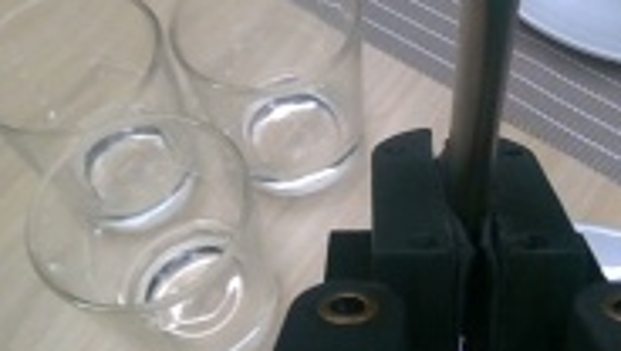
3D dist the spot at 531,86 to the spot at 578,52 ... 3.3 centimeters
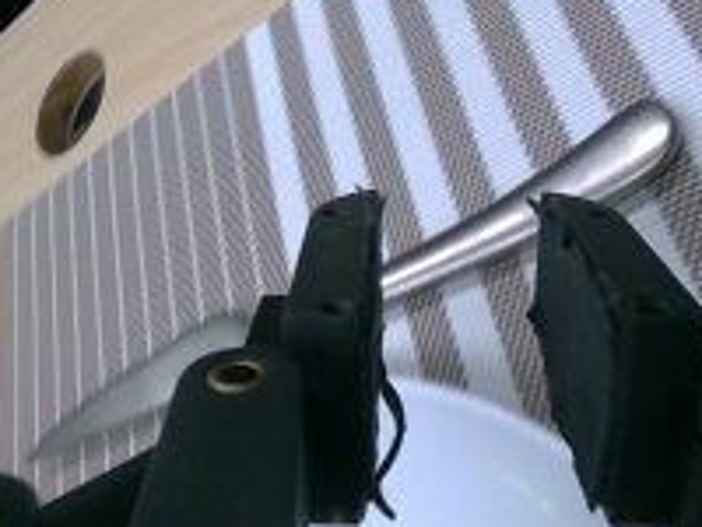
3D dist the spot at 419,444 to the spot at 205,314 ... 10.0 centimeters
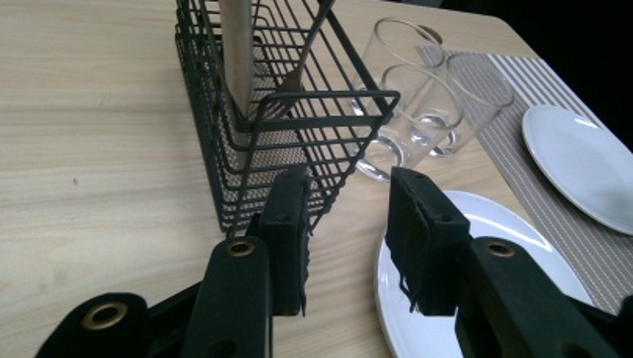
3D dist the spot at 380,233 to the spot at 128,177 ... 20.3 centimeters
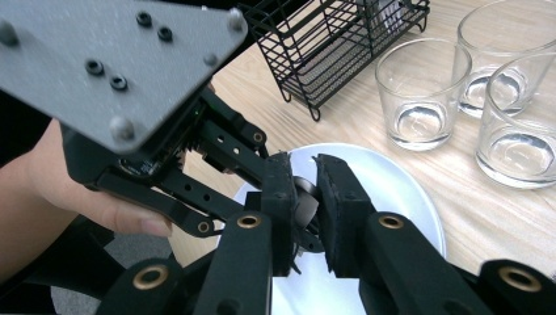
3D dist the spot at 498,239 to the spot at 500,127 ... 9.0 centimeters
